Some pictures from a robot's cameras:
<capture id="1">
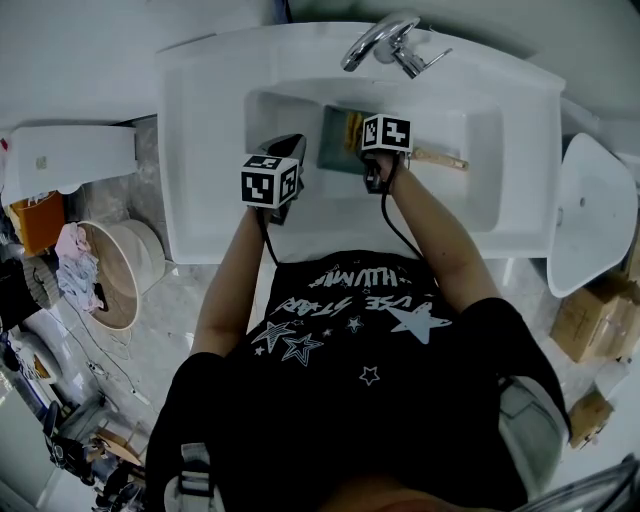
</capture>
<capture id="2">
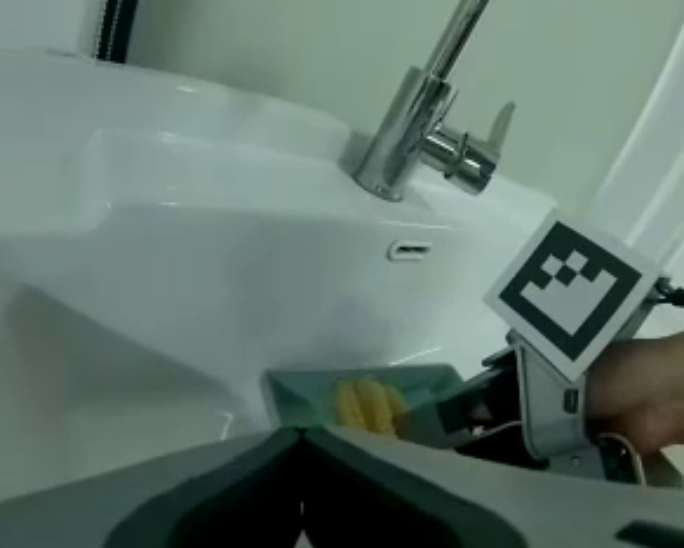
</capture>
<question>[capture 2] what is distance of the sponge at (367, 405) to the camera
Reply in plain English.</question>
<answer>25.6 centimetres, roughly.</answer>
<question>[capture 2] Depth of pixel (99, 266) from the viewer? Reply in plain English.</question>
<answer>Maybe 15.4 centimetres.</answer>
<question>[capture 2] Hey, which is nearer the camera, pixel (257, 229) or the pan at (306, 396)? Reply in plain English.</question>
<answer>It's pixel (257, 229).</answer>
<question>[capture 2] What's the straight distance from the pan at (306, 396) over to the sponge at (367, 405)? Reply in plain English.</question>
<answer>Close to 4.6 centimetres.</answer>
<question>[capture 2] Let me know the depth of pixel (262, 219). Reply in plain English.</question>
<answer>20.2 centimetres, roughly.</answer>
